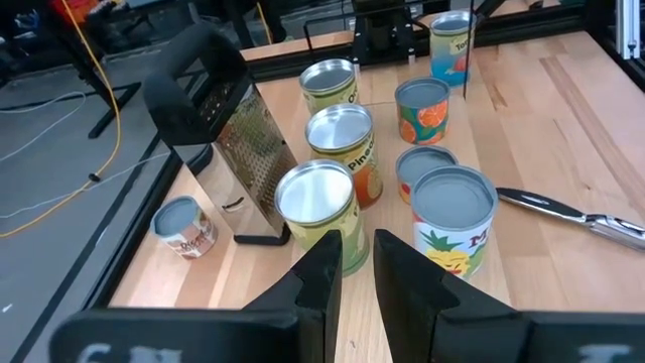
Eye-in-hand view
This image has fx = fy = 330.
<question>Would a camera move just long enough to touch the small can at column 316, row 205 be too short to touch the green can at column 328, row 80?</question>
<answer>yes</answer>
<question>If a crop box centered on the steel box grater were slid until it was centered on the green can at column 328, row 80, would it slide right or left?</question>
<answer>right</answer>
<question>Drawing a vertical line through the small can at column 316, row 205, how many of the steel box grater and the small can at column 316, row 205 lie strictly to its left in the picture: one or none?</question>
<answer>one</answer>
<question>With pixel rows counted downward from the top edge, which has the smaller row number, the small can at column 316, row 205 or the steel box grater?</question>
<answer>the steel box grater</answer>
